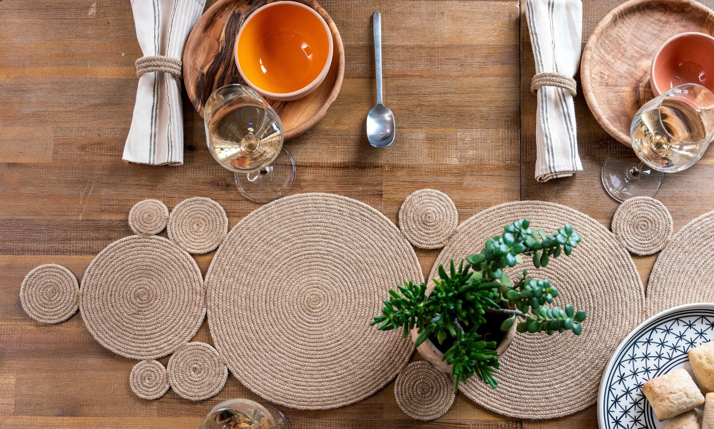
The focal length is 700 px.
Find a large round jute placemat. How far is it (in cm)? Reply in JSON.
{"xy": [579, 284], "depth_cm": 91.6}
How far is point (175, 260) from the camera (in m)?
0.933
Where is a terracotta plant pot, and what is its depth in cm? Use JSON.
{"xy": [437, 354], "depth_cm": 79.6}
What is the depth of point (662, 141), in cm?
85.9
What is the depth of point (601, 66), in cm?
93.8
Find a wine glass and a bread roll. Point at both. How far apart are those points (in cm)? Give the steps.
Wine glass: at (249, 142), depth ≈ 87.9 cm
Bread roll: at (673, 394), depth ≈ 83.7 cm
Offset across the image ≈ 59.4 cm
Depth offset = 87.9 - 83.7 = 4.2 cm
Total distance = √(offset across the image² + depth offset²) = √(59.4² + 4.2²) = 59.5 cm
